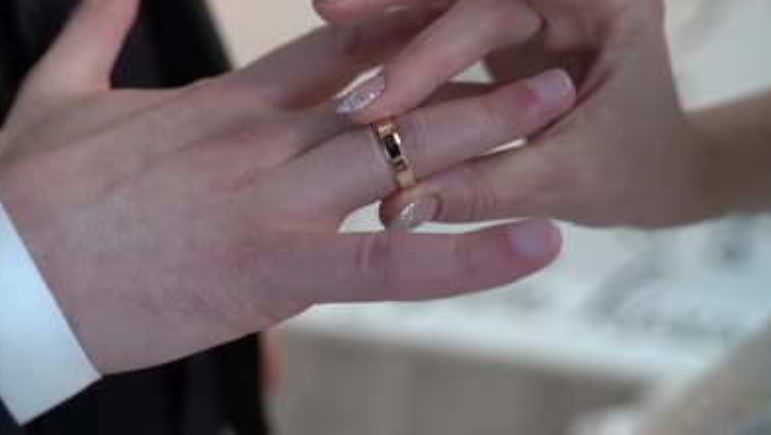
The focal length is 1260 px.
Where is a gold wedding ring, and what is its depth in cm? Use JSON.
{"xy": [395, 152], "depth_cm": 36.3}
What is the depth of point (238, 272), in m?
0.35
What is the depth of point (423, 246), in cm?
34.3
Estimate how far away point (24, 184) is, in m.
0.35
